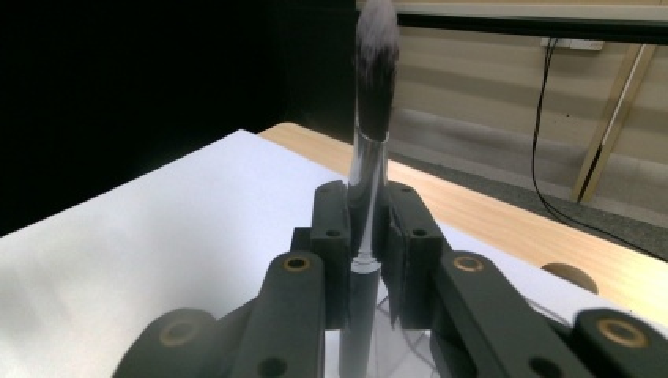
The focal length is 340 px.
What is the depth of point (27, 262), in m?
0.404
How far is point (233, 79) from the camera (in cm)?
103.4
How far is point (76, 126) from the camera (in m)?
0.778
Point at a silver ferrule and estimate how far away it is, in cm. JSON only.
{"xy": [367, 183], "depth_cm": 8.4}
